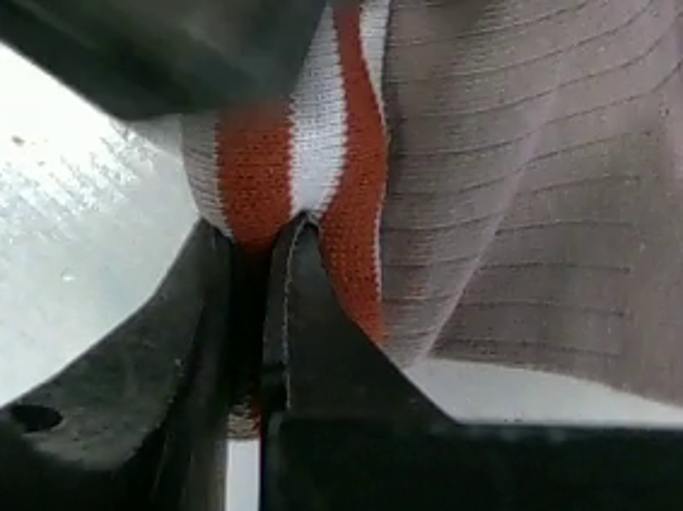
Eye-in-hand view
Please tell me the depth of the surface at column 553, row 167 as seen from the camera. A rough figure will do. Tell me briefly.
Roughly 15cm from the viewpoint.

From where this photo was taken, how far away is the surface at column 300, row 206? A rough figure will do. Answer in a sentence.
It's about 14cm away.

Find the depth of the surface at column 264, row 121. A rough figure will do. Answer in a sentence.
It's about 13cm away.

Depth to the surface at column 563, row 256, please. A rough figure will do. Answer in a sentence.
I'd say 16cm.

